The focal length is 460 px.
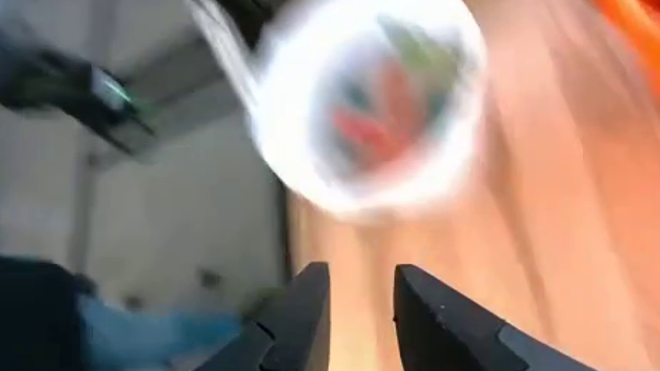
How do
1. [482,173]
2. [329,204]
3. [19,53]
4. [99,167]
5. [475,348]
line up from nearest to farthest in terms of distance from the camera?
1. [475,348]
2. [329,204]
3. [482,173]
4. [19,53]
5. [99,167]

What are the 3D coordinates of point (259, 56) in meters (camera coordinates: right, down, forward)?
(-0.069, -0.125, 0.459)

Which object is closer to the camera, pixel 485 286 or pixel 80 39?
pixel 485 286

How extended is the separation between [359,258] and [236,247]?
121.7cm

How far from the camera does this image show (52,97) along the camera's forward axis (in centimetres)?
50.7

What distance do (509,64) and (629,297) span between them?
0.600 ft

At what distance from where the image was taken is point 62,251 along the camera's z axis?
2.177m

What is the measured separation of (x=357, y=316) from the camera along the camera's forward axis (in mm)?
357

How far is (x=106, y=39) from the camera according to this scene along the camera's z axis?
8.874ft

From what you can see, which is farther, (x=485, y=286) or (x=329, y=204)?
(x=485, y=286)

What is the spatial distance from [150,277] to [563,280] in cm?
166.4

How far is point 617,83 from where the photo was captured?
0.311 m

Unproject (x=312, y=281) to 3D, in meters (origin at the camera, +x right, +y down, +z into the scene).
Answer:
(-0.004, 0.019, 0.092)

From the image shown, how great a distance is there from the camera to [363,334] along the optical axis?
35.0cm

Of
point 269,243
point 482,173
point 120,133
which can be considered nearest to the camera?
point 482,173

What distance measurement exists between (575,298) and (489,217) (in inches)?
2.98

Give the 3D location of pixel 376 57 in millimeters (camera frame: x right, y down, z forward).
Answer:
(34, -94, 348)

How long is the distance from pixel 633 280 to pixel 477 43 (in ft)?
0.554

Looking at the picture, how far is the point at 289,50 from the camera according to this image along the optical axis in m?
0.321

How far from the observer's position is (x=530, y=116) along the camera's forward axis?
0.335 meters

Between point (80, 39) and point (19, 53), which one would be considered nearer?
point (19, 53)

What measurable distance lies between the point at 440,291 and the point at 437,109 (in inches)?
9.80

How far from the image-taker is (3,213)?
105.67 inches
